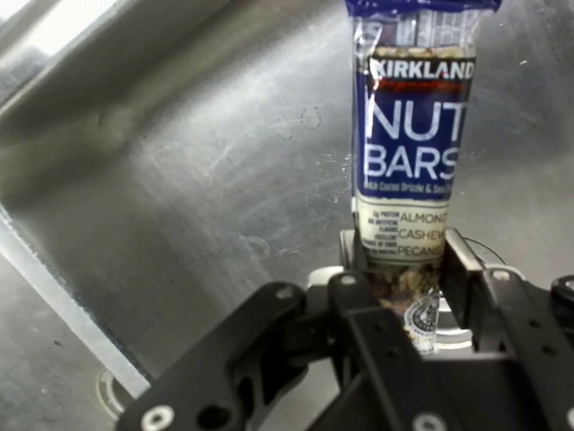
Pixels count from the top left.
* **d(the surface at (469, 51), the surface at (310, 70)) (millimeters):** 201
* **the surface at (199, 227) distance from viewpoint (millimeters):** 392
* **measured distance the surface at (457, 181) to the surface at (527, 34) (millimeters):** 106
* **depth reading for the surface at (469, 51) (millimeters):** 125
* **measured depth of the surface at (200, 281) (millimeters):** 412
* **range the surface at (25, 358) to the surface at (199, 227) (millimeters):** 309
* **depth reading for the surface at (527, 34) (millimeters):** 268
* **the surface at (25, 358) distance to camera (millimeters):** 534
